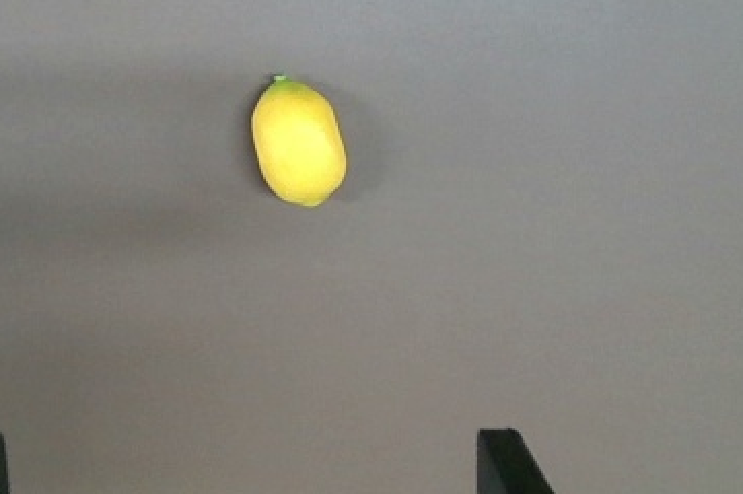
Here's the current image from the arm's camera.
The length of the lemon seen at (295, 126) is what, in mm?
91 mm
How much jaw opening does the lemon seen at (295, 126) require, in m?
0.057 m
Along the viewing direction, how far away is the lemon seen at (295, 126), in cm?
53.0 cm
